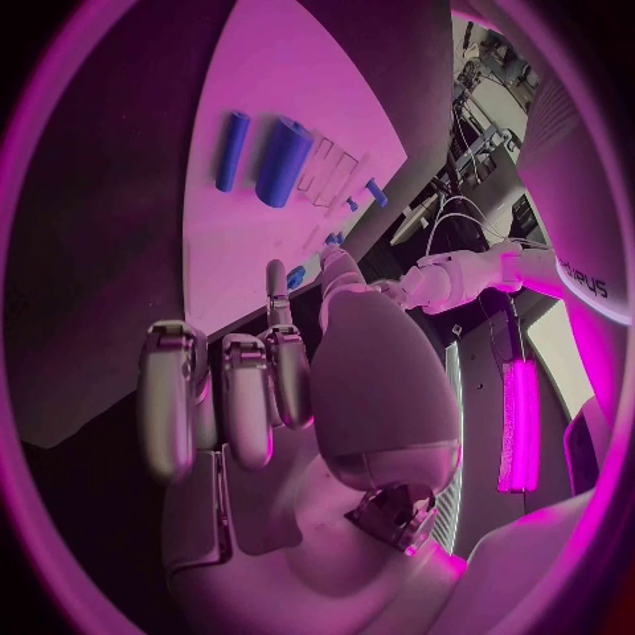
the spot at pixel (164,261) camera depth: 0.14 meters.
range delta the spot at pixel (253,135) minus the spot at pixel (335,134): -0.05 meters.
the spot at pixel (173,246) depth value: 0.13 meters.
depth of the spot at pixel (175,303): 0.19 meters.
